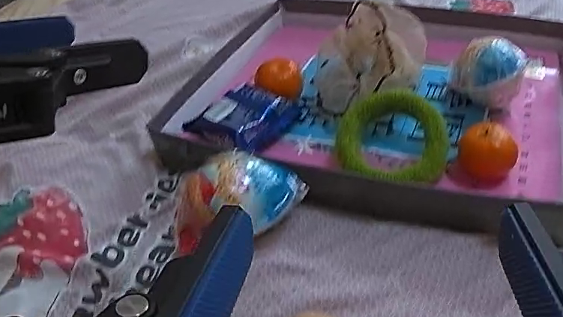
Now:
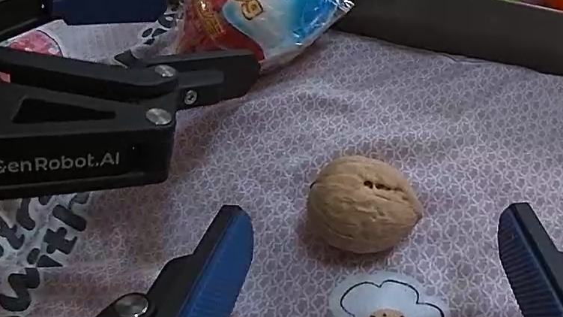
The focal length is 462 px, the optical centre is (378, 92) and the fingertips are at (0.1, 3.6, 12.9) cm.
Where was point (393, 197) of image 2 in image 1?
out of view
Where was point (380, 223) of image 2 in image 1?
out of view
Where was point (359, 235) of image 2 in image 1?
out of view
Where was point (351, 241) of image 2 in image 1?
out of view
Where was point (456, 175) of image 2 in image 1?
out of view
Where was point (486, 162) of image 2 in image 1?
[406, 309]
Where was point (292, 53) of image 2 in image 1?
[264, 228]
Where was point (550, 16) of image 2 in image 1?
[459, 195]
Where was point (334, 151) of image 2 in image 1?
[296, 305]
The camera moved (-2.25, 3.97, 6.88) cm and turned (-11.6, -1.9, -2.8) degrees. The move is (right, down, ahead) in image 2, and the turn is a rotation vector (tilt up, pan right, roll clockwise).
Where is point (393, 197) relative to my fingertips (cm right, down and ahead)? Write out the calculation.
Same point in image 1: out of view, so can't triangulate
Depth by eye: about 13.6 cm
Right of the camera = (x - centre x) * depth / focal length = (393 - 378) * 13.6 / 462 = 0.4 cm
Down from the camera = (y - centre y) * depth / focal length = (197 - 92) * 13.6 / 462 = 3.1 cm
From the fingertips = (right, down, depth) - fingertips = (0.4, 3.1, 13.6) - (0.1, 3.6, 12.9) = (0.3, -0.5, 0.7) cm
Between the fingers? maybe
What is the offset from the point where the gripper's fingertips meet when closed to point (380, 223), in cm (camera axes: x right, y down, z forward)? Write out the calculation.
Same point in image 1: out of view, so can't triangulate
Depth by eye: about 13.1 cm
Right of the camera = (x - centre x) * depth / focal length = (380 - 378) * 13.1 / 462 = 0.1 cm
Down from the camera = (y - centre y) * depth / focal length = (223 - 92) * 13.1 / 462 = 3.7 cm
From the fingertips = (right, down, depth) - fingertips = (0.1, 3.7, 13.1) - (0.1, 3.6, 12.9) = (0.0, 0.1, 0.2) cm
Between the fingers? yes
